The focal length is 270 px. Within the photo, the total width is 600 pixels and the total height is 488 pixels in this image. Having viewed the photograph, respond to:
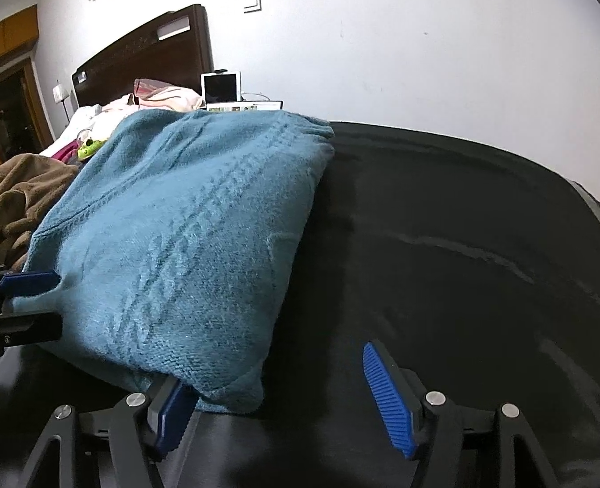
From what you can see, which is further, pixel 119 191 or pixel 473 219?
pixel 473 219

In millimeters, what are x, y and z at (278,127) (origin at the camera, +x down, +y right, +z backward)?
(-112, -20, -246)

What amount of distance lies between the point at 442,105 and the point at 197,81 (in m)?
1.02

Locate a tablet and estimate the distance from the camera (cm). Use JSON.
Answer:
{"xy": [222, 87], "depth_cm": 87.4}

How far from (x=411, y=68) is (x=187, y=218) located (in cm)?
88.7

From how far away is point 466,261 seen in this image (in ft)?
0.63

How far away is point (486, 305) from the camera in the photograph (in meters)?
0.16

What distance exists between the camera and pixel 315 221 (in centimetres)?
23.3

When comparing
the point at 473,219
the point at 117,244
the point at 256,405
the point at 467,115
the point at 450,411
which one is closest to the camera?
the point at 450,411

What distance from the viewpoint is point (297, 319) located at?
163mm

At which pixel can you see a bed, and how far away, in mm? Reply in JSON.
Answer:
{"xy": [106, 113], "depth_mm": 1115}

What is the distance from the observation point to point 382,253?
202 millimetres

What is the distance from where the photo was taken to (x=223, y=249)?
12.7 centimetres

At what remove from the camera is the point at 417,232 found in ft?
0.72

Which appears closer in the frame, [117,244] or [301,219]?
[117,244]

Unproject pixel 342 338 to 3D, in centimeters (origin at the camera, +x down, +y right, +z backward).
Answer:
(5.4, 2.5, -15.2)

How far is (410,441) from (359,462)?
0.07 meters

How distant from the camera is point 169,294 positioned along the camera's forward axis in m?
0.10

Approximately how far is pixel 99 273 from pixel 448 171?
36.8cm

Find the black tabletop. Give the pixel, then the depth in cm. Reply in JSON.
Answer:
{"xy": [463, 247], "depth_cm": 20.5}
